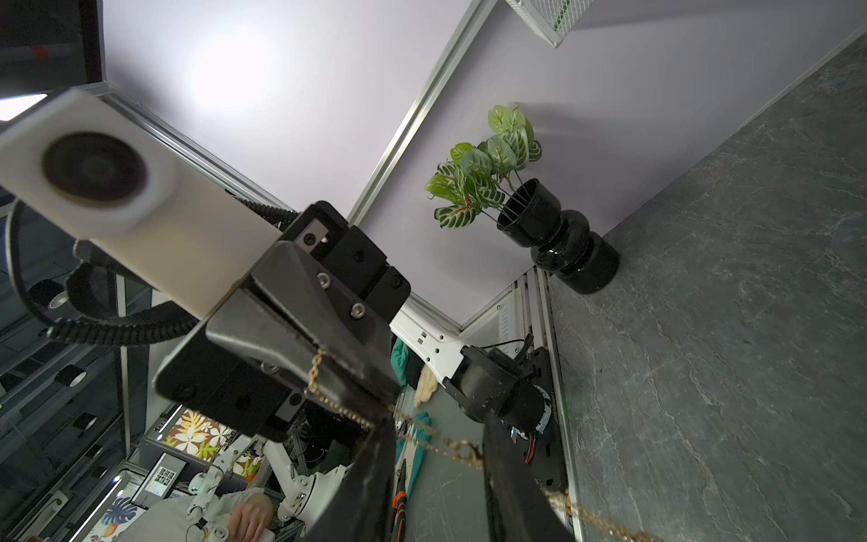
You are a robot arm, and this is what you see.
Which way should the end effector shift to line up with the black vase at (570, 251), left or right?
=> To bring the tool in line with the black vase at (570, 251), nudge it right.
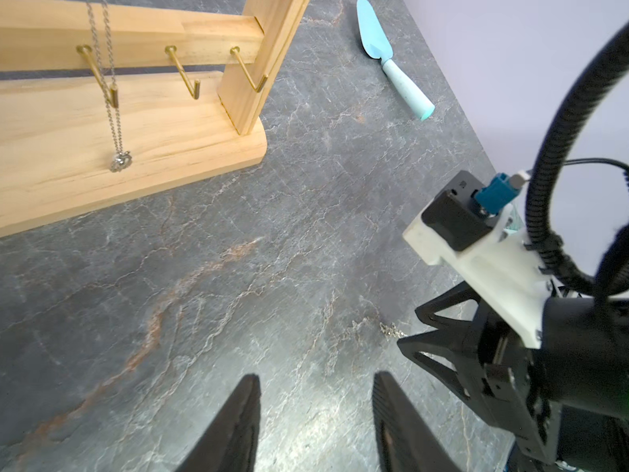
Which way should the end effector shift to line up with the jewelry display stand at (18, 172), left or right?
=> To bring the tool in line with the jewelry display stand at (18, 172), nudge it left.
